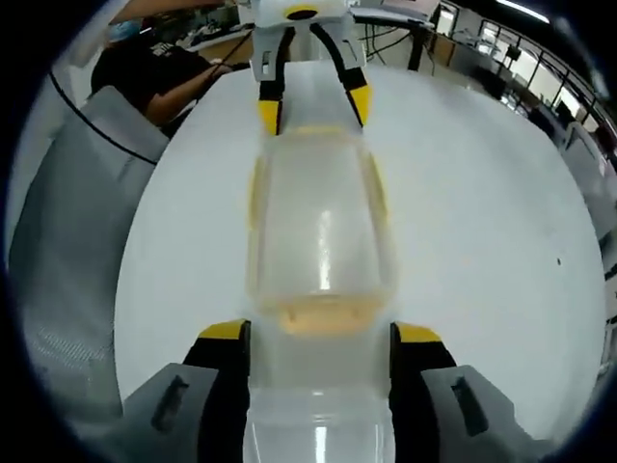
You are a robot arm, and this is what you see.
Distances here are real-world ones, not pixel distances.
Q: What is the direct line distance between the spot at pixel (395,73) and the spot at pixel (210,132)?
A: 39.5 centimetres
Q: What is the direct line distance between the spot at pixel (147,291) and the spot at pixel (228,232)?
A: 10.7 centimetres
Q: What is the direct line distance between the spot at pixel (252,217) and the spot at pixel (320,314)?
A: 9.8 centimetres
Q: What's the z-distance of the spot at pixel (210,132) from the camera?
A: 23.2 centimetres
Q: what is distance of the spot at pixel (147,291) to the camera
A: 14.2 centimetres
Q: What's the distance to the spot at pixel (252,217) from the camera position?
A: 17.0 centimetres
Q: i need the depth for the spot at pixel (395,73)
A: 32.0 centimetres
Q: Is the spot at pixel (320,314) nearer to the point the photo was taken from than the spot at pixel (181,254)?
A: yes
